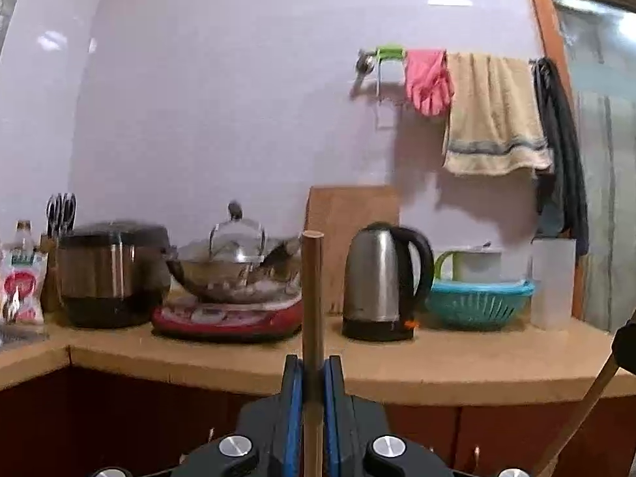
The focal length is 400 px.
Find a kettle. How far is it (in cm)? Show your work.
Pixel: (380, 294)
Endpoints: (344, 279), (431, 285)
Size in pixels = sqrt((431 - 344)**2 + (285 - 279)**2) = 87 px
True size ~ 17.5 cm
Distance = focal length * true size / size in pixels = 400 * 17.5 / 87 = 80.5 cm
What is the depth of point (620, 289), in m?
1.193
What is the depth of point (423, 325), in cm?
91.6
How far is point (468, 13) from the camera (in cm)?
101.6
